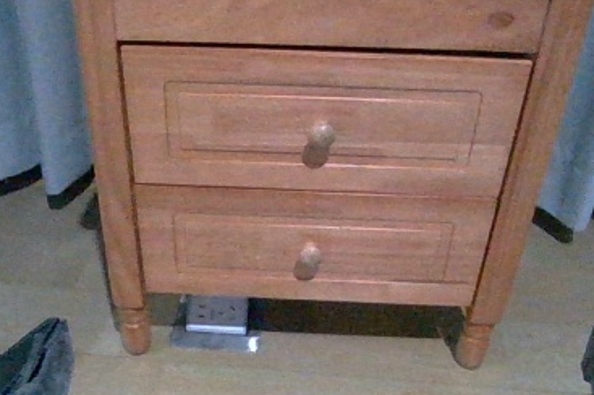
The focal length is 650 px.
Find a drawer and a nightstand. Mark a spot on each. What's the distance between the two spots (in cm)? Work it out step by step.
Drawer: at (220, 117), depth: about 57.5 cm
Nightstand: at (327, 84), depth: about 55.6 cm
Gap in the image plane: about 9.7 cm
Depth gap = 57.5 - 55.6 = 1.9 cm
Total distance = sqrt(gap in the image plane^2 + depth gap^2) = sqrt(9.7^2 + 1.9^2) = 9.9 cm
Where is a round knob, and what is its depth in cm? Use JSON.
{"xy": [309, 259], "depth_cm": 64.2}
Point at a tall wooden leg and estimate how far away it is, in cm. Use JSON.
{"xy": [133, 319], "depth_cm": 73.4}
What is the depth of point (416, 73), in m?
0.55
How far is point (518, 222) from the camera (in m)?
0.62
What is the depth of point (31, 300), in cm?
89.0
